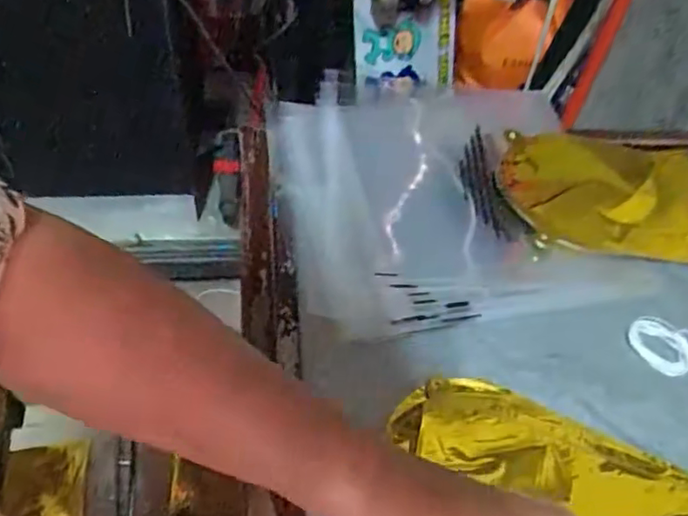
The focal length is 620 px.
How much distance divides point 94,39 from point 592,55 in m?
0.748

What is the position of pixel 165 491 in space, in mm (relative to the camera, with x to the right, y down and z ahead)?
(-263, 345, 913)

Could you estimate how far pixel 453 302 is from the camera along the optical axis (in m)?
0.414

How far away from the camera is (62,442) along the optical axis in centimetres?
91.8

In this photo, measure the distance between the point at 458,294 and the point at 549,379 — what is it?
7.9 centimetres

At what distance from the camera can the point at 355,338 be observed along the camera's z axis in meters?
0.391

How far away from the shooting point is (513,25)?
54.36 inches

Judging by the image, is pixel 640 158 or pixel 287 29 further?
pixel 287 29

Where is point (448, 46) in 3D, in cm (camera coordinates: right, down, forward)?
(20.9, -42.1, 123.2)

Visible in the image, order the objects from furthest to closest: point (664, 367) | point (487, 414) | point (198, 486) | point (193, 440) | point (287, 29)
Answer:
point (287, 29), point (198, 486), point (664, 367), point (487, 414), point (193, 440)

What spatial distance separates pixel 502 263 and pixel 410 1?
78.4 cm

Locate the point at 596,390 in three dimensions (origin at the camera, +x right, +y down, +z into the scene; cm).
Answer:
(16.0, 8.4, 39.1)

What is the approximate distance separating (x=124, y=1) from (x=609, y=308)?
0.805m

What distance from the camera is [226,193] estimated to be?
3.975 feet

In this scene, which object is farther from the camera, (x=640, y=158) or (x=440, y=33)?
(x=440, y=33)

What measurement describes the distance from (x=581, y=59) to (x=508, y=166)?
0.562 m

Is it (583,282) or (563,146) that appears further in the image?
(563,146)

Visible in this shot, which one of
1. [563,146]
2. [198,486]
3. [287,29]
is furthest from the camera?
[287,29]

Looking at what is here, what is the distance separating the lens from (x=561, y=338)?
0.409m

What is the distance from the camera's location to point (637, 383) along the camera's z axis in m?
0.394

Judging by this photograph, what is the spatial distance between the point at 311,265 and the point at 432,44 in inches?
36.06

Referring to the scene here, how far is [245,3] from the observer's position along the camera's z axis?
1.620 meters

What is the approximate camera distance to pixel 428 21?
3.770ft
